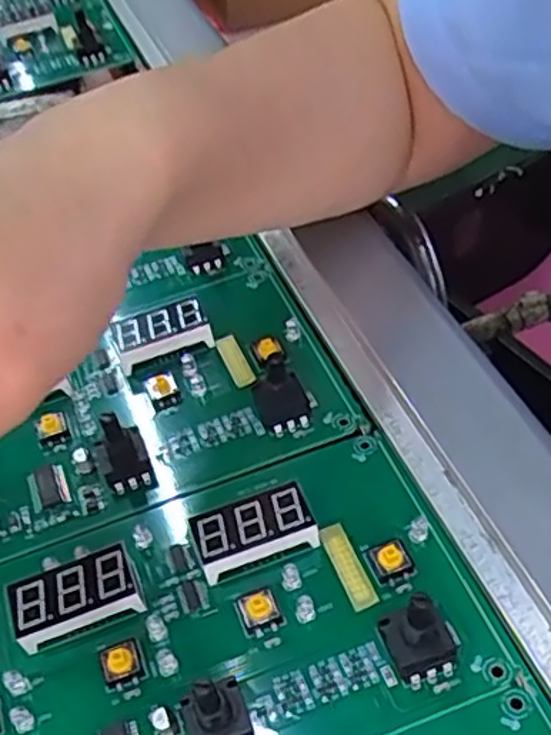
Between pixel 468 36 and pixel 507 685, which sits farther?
pixel 468 36

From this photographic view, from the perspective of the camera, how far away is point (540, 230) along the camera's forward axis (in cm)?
144.4

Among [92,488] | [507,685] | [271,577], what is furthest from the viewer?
[92,488]

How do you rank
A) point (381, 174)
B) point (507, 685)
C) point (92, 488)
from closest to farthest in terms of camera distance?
point (507, 685) < point (92, 488) < point (381, 174)

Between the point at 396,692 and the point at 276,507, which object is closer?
the point at 396,692

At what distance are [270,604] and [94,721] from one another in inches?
2.39

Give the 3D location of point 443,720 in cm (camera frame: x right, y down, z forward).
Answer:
(4.6, 9.6, 20.7)

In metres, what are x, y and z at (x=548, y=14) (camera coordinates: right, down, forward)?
(0.086, -0.110, 0.264)

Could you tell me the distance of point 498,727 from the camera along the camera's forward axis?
20.5 cm

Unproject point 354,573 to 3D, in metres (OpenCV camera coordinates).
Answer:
(0.025, 0.065, 0.242)

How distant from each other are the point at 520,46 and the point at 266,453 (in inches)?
6.29

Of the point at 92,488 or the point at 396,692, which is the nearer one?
the point at 396,692

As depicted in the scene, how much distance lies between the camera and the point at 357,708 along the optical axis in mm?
212

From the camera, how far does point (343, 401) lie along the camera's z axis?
293 millimetres

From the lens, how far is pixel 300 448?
0.28 metres

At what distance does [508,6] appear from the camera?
0.27m

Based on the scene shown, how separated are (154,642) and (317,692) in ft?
0.17

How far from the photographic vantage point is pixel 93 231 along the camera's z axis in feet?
0.58

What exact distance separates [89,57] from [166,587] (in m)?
0.38

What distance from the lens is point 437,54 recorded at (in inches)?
11.91

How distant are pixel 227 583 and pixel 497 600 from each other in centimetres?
8.2

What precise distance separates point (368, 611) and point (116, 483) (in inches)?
3.92

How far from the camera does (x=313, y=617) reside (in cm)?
23.3
